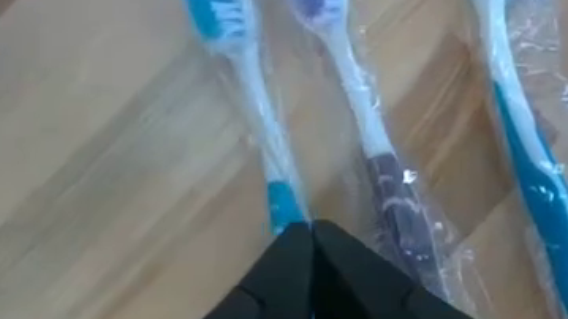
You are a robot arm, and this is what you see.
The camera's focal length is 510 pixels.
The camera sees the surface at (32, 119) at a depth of 133 mm.
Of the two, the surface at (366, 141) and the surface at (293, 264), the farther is the surface at (366, 141).
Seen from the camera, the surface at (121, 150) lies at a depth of 133 mm.
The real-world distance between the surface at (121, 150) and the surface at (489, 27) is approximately 102 mm.
